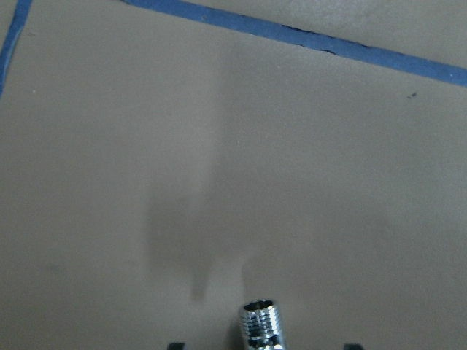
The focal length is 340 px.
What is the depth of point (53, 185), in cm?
20.4
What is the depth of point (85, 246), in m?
0.20
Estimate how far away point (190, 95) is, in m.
0.20
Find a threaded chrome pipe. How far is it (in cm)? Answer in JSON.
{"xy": [260, 316], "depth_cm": 15.8}
